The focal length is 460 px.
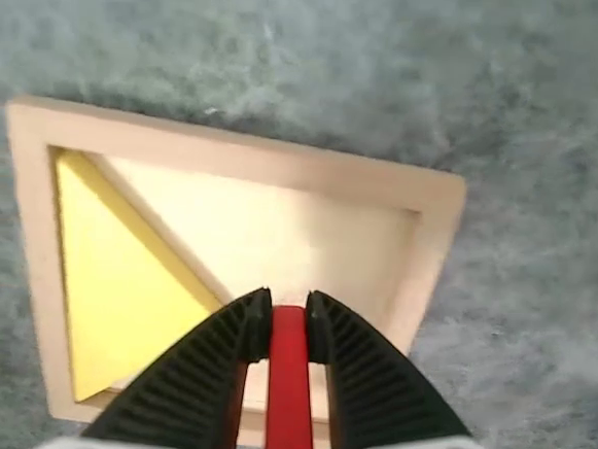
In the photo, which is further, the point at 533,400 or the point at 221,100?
the point at 533,400

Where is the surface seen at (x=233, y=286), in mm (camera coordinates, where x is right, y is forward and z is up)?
(-22, 155, -21)

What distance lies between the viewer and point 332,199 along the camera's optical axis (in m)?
0.139

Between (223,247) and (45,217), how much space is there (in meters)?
0.051

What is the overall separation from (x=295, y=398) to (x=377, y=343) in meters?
0.022

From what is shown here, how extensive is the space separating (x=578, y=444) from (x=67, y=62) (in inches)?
9.06

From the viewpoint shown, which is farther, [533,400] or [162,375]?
[533,400]

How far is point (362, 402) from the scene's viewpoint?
8.8 centimetres

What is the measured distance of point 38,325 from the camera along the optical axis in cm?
15.8

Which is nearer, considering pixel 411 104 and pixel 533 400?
pixel 411 104

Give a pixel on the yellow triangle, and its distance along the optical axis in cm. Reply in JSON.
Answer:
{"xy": [115, 282], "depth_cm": 14.7}

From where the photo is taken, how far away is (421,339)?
164mm

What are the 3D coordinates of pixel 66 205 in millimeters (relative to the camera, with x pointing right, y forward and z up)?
(-66, 136, 5)

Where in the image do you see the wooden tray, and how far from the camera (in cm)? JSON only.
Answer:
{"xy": [441, 215], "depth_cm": 13.1}

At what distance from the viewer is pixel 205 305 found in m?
0.151

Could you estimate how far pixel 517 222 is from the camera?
140 mm

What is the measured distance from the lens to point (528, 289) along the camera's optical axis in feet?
0.498

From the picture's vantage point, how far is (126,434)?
0.079 meters

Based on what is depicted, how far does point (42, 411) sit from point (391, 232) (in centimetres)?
15.9
